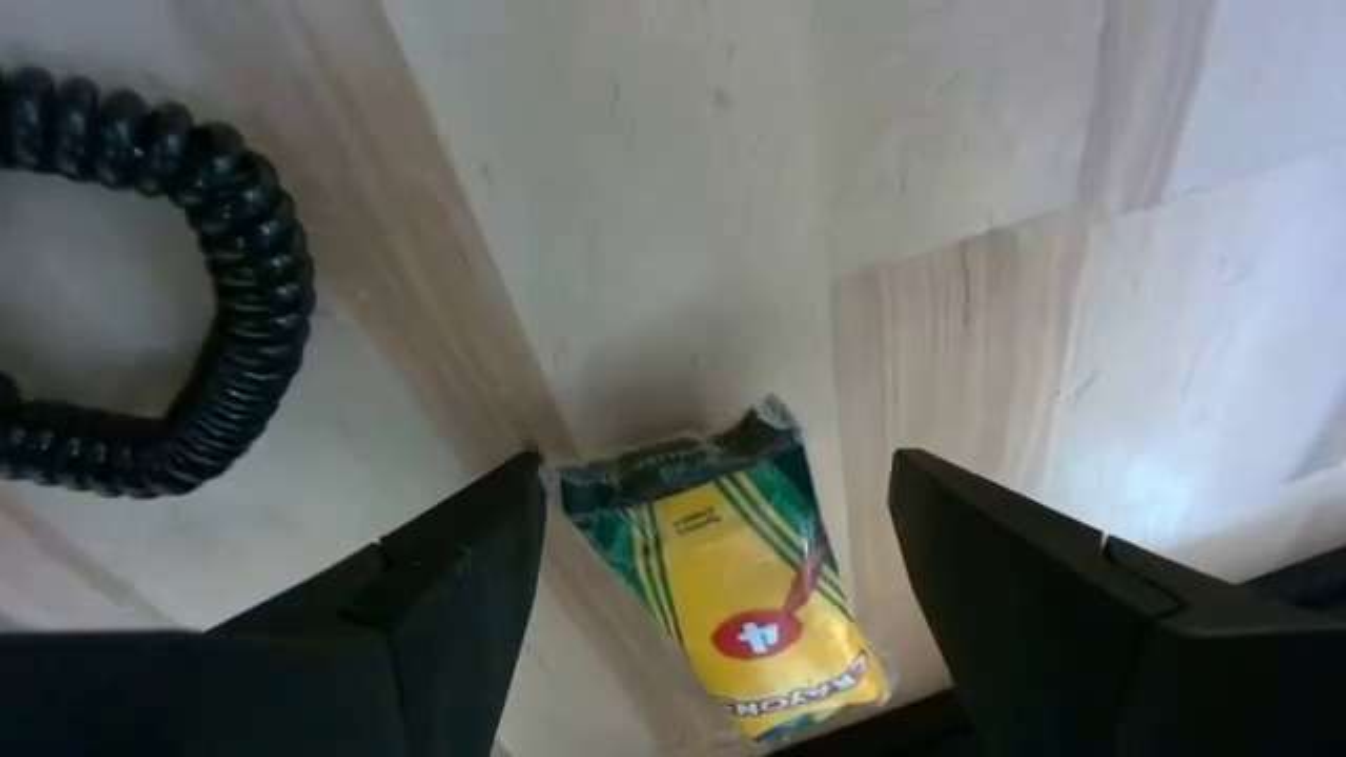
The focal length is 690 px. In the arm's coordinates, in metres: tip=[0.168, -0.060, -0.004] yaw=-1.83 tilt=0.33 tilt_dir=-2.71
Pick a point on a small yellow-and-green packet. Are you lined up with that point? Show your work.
Small yellow-and-green packet: at (737, 579)
Where the gripper would land: (737, 489)
Gap right in the picture ≈ -0.003 m
Gap up in the picture ≈ -0.006 m
Picture right, in the arm's axes = (cos(yaw), sin(yaw)) = (cos(-1.83), sin(-1.83)) = (-0.256, -0.967)
Picture up, in the arm's axes = (-sin(yaw), cos(yaw)) = (0.967, -0.256)
Move = gap right × picture right + gap up × picture up = -0.003 × (-0.256, -0.967) + (-0.006) × (0.967, -0.256) = (-0.005, 0.004) m
Target = tip + move = (0.168, -0.060) + (-0.005, 0.004) = (0.163, -0.056) m
Distance to move = √((-0.005)² + 0.004²) = 0.006 m
Lined up (within 0.02 m)? 0.006 < 0.02, so yes
